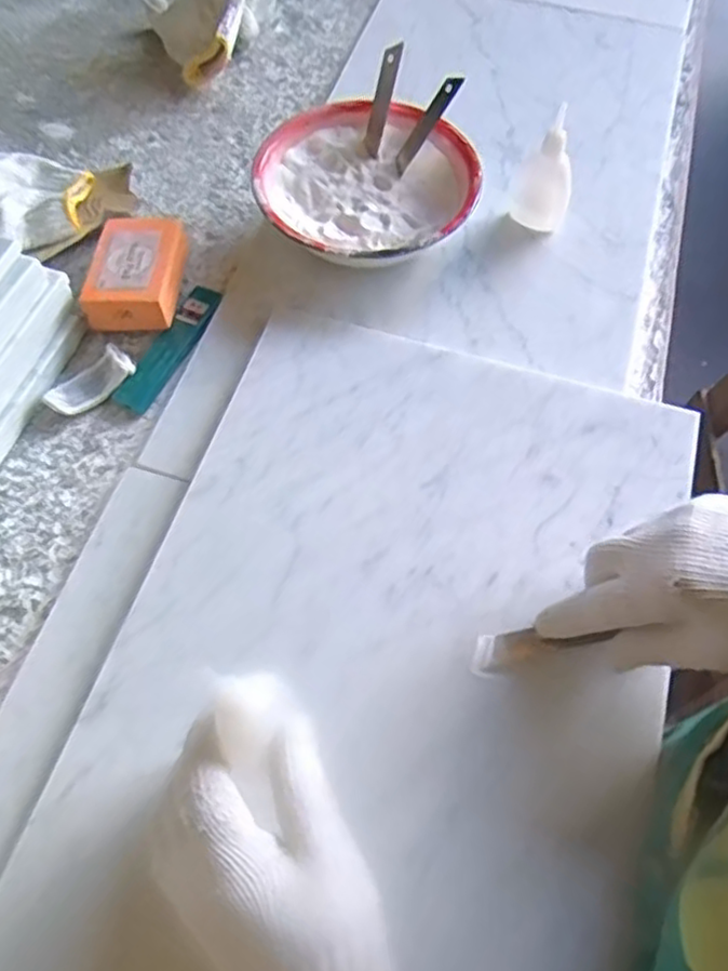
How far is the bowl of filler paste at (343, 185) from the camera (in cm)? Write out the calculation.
Edge pixels: (251, 182), (483, 182)
Real size ≈ 18.0 cm
Size in pixels = 483 − 251 = 232 px
Focal length ≈ 720 px
Depth = focal length × real size ÷ size in pixels = 720 × 18.0 ÷ 232 = 55.9 cm
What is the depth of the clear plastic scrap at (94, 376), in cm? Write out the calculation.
Edge pixels: (55, 412), (127, 355)
Real size ≈ 6.5 cm
Size in pixels = √((127 − 55)² + (412 − 355)²) = 92 px
Depth = focal length × real size ÷ size in pixels = 720 × 6.5 ÷ 92 = 50.9 cm
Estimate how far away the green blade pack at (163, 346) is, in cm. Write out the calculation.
Edge pixels: (215, 290), (125, 409)
Real size ≈ 10.8 cm
Size in pixels = √((215 − 125)² + (409 − 290)²) = 149 px
Depth = focal length × real size ÷ size in pixels = 720 × 10.8 ÷ 149 = 52.2 cm
